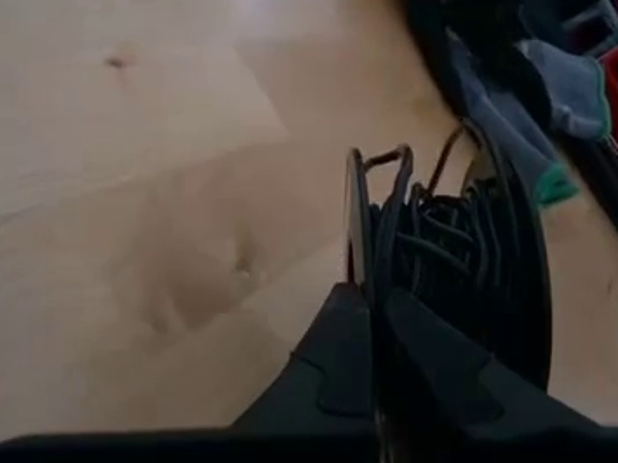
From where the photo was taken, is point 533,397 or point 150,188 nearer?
point 533,397

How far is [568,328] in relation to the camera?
316mm

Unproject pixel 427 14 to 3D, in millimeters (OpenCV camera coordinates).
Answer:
(77, -141, 360)

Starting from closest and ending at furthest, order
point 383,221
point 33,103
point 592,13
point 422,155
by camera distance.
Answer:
1. point 383,221
2. point 33,103
3. point 422,155
4. point 592,13

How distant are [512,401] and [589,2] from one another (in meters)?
3.81

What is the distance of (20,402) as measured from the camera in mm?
113

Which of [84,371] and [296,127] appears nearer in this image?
[84,371]

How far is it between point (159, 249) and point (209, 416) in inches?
1.78

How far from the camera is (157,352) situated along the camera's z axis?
5.44 inches

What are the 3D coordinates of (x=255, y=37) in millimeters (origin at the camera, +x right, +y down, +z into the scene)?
(-22, -81, 234)

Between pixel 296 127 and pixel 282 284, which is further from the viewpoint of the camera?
pixel 296 127

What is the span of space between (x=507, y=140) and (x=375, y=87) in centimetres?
9.8

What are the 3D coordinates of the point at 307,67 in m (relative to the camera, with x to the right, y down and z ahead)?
(-0.001, -0.074, 0.251)

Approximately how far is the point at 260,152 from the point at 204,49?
0.04 meters

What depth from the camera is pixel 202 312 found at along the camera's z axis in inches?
6.01

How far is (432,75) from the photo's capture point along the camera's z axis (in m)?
0.35

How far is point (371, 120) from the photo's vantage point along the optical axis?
0.27 metres

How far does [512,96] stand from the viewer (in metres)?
0.37

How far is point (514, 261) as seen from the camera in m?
0.12

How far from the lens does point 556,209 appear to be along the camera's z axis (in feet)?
1.31

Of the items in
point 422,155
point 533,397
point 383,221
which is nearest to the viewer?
point 533,397

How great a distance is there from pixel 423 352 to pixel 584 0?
146.82 inches
